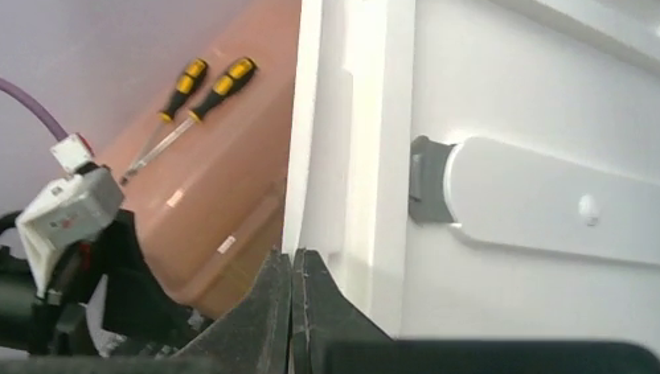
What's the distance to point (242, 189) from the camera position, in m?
It's about 0.667 meters away.

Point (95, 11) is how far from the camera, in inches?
It's 27.3 inches away.

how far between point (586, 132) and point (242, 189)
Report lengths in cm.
Best guess: 48.5 centimeters.

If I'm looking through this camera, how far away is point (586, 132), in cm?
22.7 centimeters from the camera.

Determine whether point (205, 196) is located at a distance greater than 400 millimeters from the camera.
Yes.

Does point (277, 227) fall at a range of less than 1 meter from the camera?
Yes.

